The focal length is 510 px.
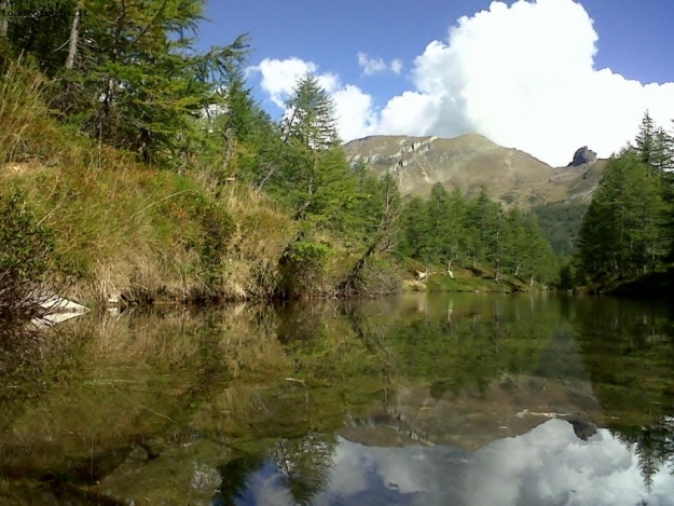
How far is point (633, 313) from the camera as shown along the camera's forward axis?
15.6 meters

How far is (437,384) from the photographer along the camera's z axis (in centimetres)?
448

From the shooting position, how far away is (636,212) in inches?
1742

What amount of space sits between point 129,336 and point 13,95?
14.1 feet

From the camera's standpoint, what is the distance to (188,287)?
1231 centimetres

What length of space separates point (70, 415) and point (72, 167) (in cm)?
686

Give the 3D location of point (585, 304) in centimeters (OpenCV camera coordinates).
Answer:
(1120, 234, 2316)

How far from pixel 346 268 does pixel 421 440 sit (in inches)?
680

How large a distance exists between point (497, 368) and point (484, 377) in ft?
1.74

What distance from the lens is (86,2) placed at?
40.4ft

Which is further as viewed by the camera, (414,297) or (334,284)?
(414,297)

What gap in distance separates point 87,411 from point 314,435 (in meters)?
1.40

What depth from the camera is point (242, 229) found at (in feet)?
44.8

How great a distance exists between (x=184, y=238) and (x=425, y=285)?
46.4 meters

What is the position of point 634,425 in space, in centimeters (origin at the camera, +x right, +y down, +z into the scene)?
(191, 111, 329)

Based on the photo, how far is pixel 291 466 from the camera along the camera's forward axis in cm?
250

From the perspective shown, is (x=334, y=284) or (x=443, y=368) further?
(x=334, y=284)

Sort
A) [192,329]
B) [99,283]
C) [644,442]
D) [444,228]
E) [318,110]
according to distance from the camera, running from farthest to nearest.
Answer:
[444,228] → [318,110] → [99,283] → [192,329] → [644,442]

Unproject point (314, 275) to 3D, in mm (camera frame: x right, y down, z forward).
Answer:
(-793, 790, 17806)

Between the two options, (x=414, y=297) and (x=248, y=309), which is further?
(x=414, y=297)

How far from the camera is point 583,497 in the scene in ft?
7.58

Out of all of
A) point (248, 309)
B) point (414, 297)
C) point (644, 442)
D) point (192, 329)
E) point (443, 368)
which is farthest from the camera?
point (414, 297)

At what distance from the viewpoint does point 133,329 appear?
7281mm
